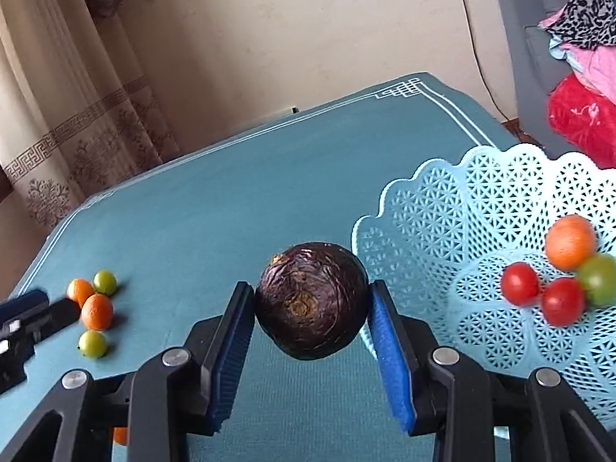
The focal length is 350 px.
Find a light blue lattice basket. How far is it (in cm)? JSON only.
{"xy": [442, 239], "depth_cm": 23.4}
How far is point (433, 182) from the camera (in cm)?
24.1
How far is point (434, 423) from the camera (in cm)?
6.3
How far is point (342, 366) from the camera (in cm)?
20.7
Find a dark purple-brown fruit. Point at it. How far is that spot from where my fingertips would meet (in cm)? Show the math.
Where the fingertips would meet: at (313, 297), depth ≈ 12.9 cm
Dark purple-brown fruit: at (312, 301), depth ≈ 10.7 cm
Forward = object depth - fingertip depth = 10.7 - 12.9 = -2.2 cm
Right of the fingertips ≈ -0.1 cm
Down from the fingertips ≈ -0.5 cm
Distance = sqrt(forward^2 + right^2 + down^2) = sqrt((-2.2)^2 + (-0.1)^2 + (-0.5)^2) = 2.3 cm
